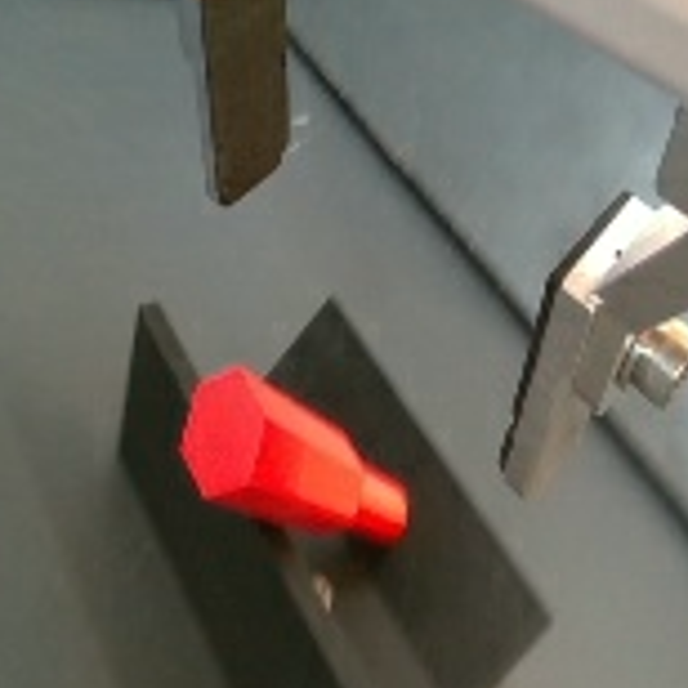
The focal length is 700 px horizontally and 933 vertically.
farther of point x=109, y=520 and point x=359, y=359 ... point x=359, y=359
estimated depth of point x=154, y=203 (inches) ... 13
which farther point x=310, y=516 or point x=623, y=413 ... point x=623, y=413
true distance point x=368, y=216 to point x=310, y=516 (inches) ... 9
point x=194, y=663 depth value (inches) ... 8
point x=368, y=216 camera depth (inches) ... 16
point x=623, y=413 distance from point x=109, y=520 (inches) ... 10
